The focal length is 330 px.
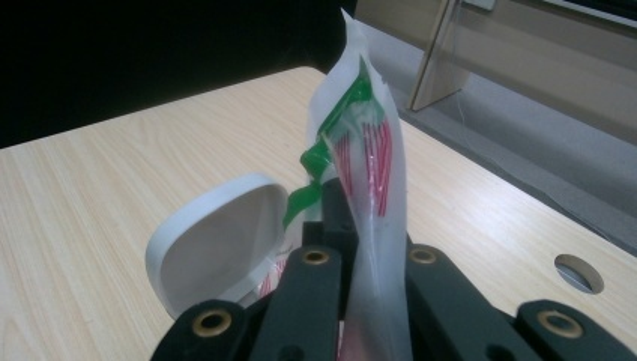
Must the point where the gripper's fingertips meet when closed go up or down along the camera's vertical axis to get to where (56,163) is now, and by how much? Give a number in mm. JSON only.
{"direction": "up", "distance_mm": 27}

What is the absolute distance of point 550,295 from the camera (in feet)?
1.11

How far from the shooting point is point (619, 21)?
1.09 m

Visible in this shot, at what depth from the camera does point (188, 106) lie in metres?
0.51

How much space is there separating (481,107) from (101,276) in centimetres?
223.1

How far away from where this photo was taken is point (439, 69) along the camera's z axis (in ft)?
5.94

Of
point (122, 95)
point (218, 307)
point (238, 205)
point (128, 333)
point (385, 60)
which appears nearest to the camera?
point (218, 307)

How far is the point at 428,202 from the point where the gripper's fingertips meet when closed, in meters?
0.34

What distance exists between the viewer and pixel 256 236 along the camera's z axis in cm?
17.5

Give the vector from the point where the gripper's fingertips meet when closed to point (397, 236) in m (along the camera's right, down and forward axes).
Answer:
(0.010, 0.007, -0.036)

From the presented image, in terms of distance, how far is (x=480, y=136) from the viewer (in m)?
1.82

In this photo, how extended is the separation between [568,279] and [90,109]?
2.468 ft

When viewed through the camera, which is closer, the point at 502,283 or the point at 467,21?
the point at 502,283

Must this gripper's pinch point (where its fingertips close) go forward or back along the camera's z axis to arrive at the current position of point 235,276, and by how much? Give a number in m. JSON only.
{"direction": "forward", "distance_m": 0.069}

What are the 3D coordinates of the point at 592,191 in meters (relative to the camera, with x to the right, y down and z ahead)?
(1.337, 0.055, 1.577)

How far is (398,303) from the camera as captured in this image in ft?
0.22

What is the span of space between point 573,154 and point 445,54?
0.92m

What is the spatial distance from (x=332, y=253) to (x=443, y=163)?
17.86 inches

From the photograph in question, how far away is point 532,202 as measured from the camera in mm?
444

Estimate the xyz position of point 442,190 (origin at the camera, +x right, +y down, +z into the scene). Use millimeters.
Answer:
(168, 13, 440)

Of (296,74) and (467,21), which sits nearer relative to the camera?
(296,74)

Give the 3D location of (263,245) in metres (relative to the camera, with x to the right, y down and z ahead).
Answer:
(-0.031, 0.037, 0.187)

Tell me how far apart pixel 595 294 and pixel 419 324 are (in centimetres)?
40.7

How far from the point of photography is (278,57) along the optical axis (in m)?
0.89

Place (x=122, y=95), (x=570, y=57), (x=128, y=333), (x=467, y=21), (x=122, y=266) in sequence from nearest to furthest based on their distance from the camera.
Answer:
(x=128, y=333)
(x=122, y=266)
(x=122, y=95)
(x=570, y=57)
(x=467, y=21)

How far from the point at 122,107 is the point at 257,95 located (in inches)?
10.73
